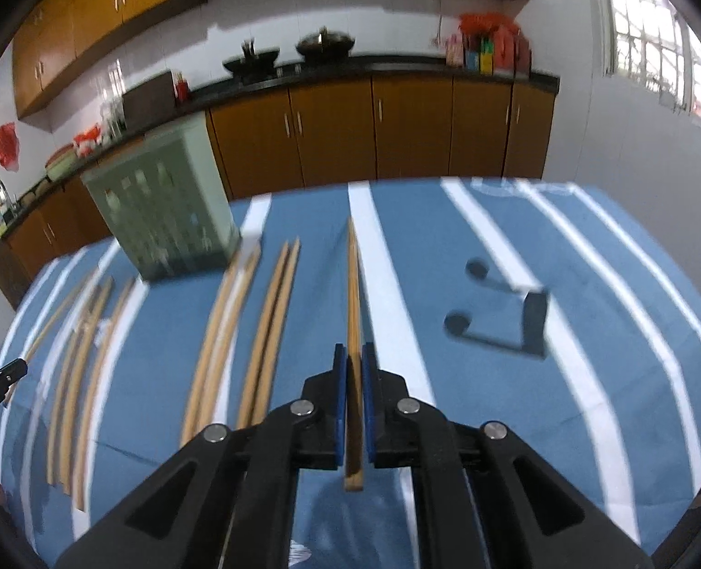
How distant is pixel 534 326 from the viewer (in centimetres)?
18.8

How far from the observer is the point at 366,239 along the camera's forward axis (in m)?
0.28

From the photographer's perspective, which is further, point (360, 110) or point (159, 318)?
point (360, 110)

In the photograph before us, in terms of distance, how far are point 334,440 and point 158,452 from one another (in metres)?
0.16

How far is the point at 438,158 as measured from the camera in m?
1.38

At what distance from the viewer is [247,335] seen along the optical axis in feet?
0.68

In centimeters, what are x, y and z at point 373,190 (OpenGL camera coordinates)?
(3.0, 12.5, -36.0)

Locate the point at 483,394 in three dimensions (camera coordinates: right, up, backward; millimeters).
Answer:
(86, -71, -157)

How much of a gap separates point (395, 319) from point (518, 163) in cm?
177.7

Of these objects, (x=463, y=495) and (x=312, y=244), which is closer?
(x=463, y=495)

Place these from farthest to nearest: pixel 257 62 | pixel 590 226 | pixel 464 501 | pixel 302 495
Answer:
pixel 257 62 → pixel 590 226 → pixel 302 495 → pixel 464 501

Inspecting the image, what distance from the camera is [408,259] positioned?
25.7cm

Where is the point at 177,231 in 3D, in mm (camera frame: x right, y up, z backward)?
(-167, 51, -230)

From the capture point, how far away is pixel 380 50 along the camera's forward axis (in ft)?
4.38

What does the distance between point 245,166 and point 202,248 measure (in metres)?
1.21

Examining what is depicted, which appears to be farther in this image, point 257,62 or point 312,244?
point 257,62

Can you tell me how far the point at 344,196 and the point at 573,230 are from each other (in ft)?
1.03

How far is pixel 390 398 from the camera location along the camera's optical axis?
0.290ft

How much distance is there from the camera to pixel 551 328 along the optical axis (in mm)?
184

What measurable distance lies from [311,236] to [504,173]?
1.68m

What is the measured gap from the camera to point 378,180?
4.706ft

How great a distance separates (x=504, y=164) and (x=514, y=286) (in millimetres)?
1622

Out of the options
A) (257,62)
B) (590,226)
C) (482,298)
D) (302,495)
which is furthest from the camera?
(257,62)
